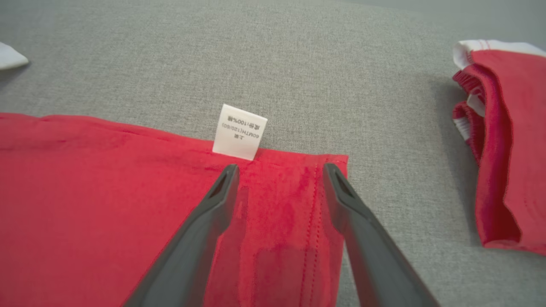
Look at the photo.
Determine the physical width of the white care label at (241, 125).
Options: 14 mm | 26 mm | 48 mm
26 mm
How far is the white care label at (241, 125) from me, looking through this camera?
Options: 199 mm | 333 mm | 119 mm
119 mm
